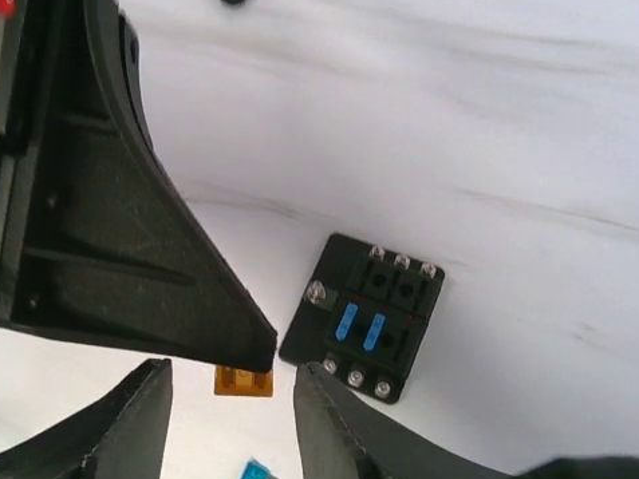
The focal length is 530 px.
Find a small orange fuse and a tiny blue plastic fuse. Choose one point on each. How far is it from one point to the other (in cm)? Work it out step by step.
Small orange fuse: at (233, 381), depth ≈ 16.3 cm
Tiny blue plastic fuse: at (350, 312), depth ≈ 26.8 cm
Gap across the image ≈ 6.1 cm
Depth gap = 26.8 − 16.3 = 10.5 cm
Distance = √(gap across the image² + depth gap²) = √(6.1² + 10.5²) = 12.1 cm
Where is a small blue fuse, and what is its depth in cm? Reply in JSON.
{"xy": [257, 475], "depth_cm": 27.4}
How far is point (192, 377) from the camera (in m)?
0.30
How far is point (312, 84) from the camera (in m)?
0.35
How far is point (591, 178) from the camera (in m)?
0.30
